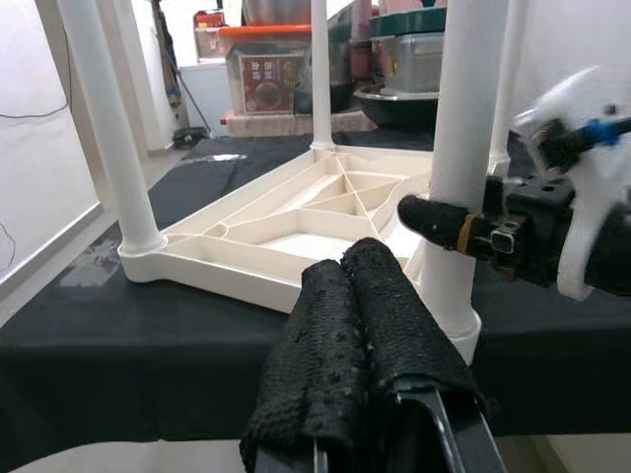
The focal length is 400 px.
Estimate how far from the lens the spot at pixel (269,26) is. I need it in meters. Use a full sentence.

Relative to the camera, the spot at pixel (269,26) sits at a depth of 1.044 m.

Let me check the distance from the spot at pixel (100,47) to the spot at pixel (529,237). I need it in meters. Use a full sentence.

Between the spot at pixel (100,47) and the spot at pixel (529,237), the distance is 0.362 m.

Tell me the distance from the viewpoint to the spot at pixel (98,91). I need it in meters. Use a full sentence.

The depth of the spot at pixel (98,91) is 0.347 m.

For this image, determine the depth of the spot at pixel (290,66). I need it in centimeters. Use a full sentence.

In this image, the depth of the spot at pixel (290,66) is roughly 108.4 cm.

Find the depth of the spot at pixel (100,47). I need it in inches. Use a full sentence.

The spot at pixel (100,47) is at a depth of 13.3 in.

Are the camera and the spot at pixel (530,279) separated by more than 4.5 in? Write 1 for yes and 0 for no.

1

